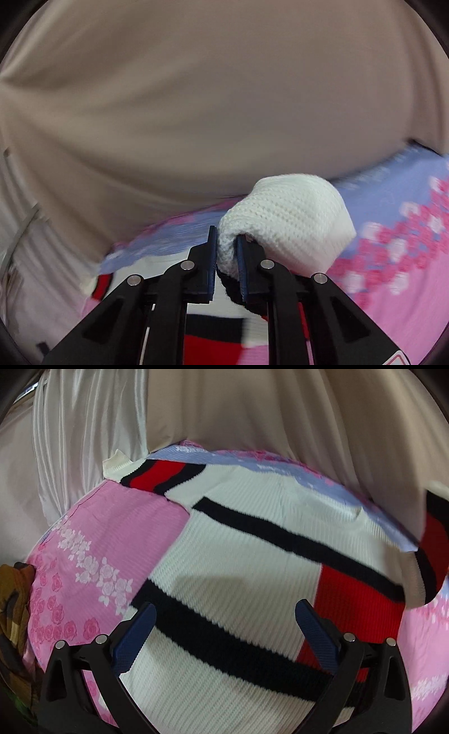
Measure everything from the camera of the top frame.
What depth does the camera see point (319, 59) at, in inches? roughly 7.3 in
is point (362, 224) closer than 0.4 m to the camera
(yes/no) yes
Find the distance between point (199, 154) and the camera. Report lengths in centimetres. roughly 34.4 cm
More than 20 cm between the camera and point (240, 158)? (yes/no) yes
